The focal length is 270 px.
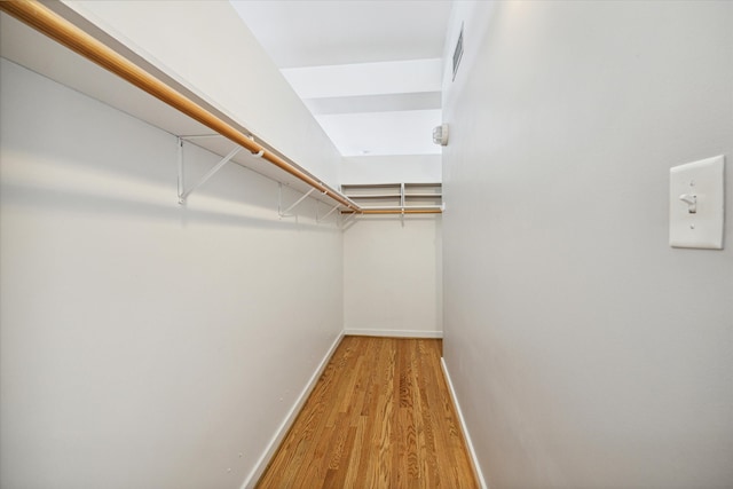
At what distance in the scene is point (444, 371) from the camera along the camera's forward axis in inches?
94.8

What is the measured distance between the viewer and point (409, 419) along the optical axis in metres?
1.83

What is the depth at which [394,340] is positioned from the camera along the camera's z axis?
3246 mm

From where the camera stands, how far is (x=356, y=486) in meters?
1.35

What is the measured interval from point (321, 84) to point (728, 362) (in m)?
2.76

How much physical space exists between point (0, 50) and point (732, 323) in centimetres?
114

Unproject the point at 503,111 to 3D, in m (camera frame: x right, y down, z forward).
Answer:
(0.49, -0.48, 0.98)

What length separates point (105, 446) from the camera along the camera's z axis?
26.3 inches

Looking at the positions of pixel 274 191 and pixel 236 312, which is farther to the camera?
pixel 274 191

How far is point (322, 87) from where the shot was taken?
2.43m

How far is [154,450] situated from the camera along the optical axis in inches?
31.3

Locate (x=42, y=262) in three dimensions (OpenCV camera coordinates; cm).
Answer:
(-66, 4, 56)

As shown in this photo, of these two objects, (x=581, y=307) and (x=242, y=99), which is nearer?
(x=581, y=307)

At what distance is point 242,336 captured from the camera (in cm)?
123

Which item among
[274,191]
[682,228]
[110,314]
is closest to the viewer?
[682,228]

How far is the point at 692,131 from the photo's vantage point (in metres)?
0.34

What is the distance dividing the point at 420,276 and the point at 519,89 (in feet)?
8.46

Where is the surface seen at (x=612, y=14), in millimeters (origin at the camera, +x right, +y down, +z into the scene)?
(421, -395, 470)

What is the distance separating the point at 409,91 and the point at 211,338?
7.61 ft

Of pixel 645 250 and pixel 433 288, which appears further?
pixel 433 288

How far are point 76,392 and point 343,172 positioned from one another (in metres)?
2.90

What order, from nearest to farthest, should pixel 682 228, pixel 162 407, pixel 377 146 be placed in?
pixel 682 228, pixel 162 407, pixel 377 146

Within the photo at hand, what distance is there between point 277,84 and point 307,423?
2.05m
